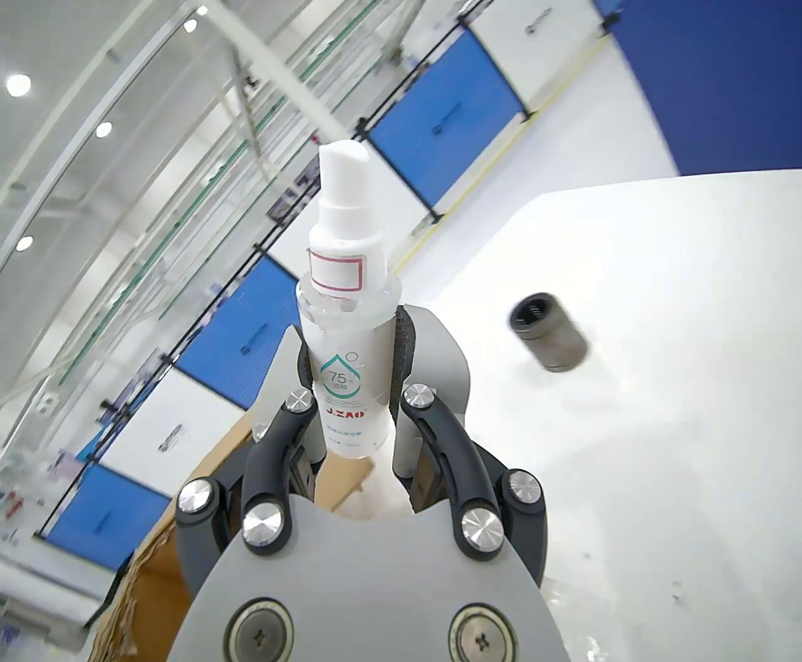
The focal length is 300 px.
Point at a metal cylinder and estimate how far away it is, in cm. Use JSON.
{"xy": [541, 323], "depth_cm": 27.6}
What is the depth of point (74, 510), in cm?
288.4
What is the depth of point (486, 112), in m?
2.74
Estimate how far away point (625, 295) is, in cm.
29.9
